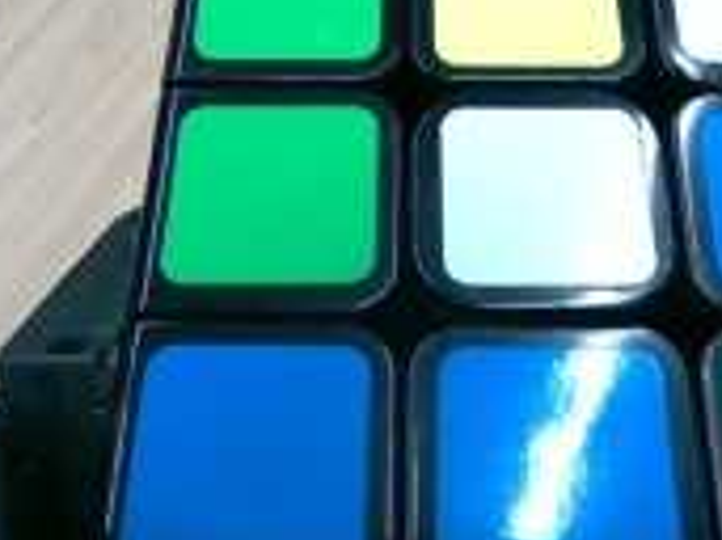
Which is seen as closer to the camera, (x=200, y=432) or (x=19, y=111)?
(x=200, y=432)

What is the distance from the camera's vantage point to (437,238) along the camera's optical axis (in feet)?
0.25

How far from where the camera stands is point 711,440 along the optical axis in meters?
0.07

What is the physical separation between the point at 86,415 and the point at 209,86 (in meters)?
0.03

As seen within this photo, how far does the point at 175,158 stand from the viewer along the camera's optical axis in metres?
0.08

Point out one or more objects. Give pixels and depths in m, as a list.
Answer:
- scrambled colour cube (551,259): 0.075 m

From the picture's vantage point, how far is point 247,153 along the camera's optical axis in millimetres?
82

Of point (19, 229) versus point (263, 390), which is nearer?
point (263, 390)

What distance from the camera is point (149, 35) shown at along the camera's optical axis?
370mm

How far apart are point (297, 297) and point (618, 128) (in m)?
0.03

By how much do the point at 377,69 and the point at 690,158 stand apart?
2.9 cm

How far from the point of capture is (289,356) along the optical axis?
7.4 centimetres

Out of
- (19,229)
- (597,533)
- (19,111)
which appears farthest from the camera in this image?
(19,111)

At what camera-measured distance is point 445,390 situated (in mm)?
71

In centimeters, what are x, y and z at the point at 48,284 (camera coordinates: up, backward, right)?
(-0.5, -29.6, -9.8)

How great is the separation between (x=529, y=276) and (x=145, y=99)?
292mm

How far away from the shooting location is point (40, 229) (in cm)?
31.4

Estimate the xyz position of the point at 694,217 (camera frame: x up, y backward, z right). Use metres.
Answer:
(0.004, -0.076, 0.028)
